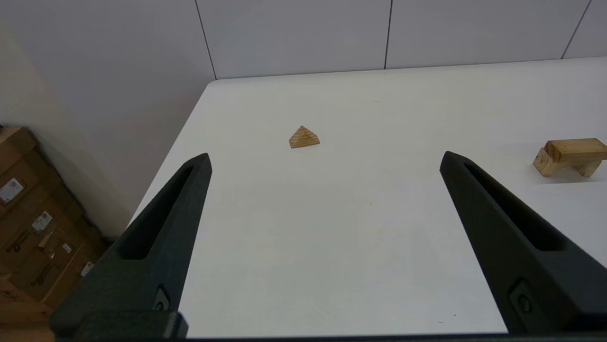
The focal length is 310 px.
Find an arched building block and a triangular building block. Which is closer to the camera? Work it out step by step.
Arched building block: pixel (545, 164), depth ~ 40.7 cm
Triangular building block: pixel (304, 137), depth ~ 49.6 cm
Comparison: 40.7 < 49.6
Closer: arched building block
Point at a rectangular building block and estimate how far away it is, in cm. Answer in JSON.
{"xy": [575, 147], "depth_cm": 38.8}
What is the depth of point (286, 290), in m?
0.314
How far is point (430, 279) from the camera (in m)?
0.315
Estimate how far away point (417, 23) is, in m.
0.648
